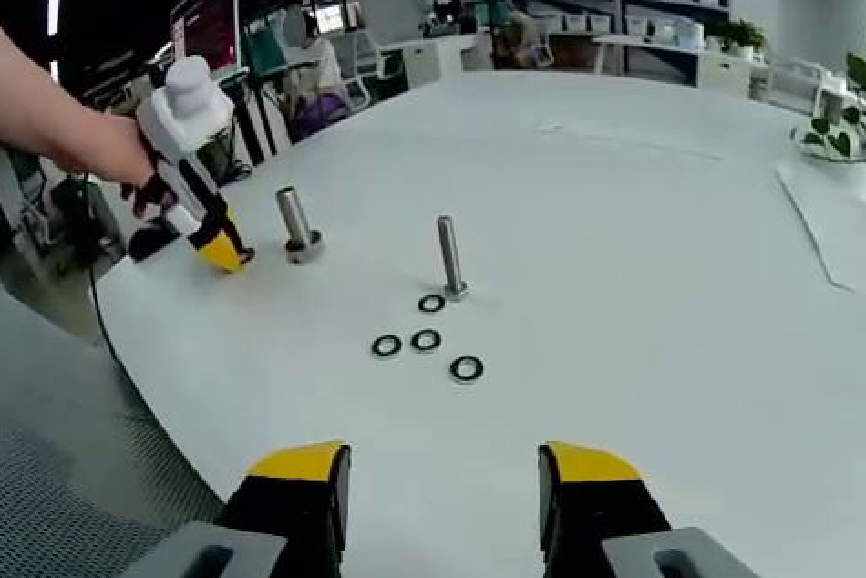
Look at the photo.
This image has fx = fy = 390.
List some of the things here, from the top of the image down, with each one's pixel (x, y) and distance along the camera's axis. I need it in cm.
1. silver metal bolt: [454, 289]; 26.7 cm
2. black washer: [427, 340]; 24.3 cm
3. black washer: [387, 345]; 24.6 cm
4. black washer: [463, 369]; 22.0 cm

